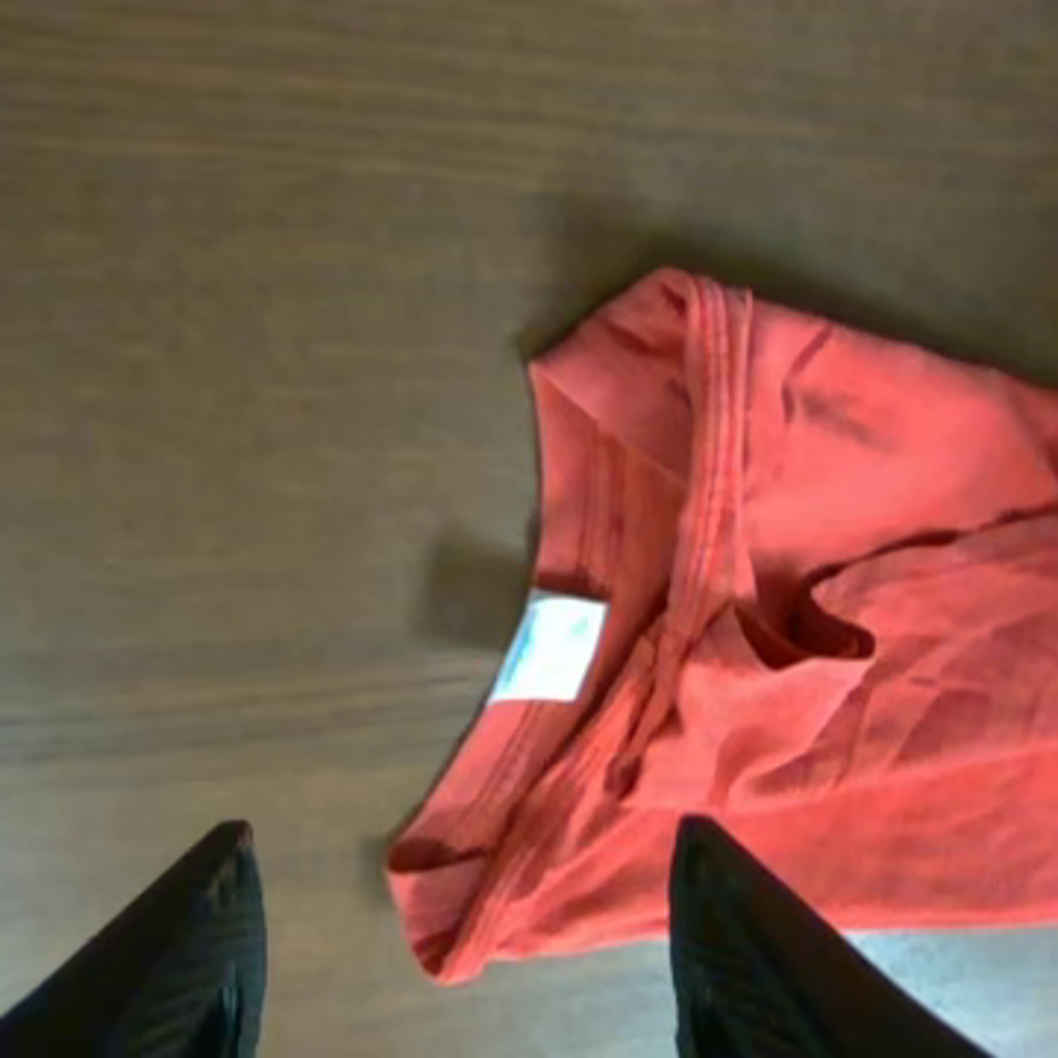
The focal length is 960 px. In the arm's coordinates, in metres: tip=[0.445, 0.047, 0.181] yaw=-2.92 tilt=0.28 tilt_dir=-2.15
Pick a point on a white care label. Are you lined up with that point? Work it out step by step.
White care label: pixel (559, 633)
Spot straight below the gripper: (336, 480)
Offset right in the image ≈ 0.064 m
Offset up in the image ≈ -0.046 m
Image right, in the arm's axes = (cos(yaw), sin(yaw)) = (cos(-2.92), sin(-2.92)) = (-0.976, -0.220)
Image up, in the arm's axes = (-sin(yaw), cos(yaw)) = (0.220, -0.976)
Move = offset right × image right + offset up × image up = 0.064 × (-0.976, -0.220) + (-0.046) × (0.220, -0.976) = (-0.073, 0.031) m
Goal = tip + move = (0.445, 0.047) + (-0.073, 0.031) = (0.372, 0.078) m
Distance to move = √((-0.073)² + 0.031²) = 0.079 m
Lined up (within 0.02 m)? 0.079 ≥ 0.02, so no
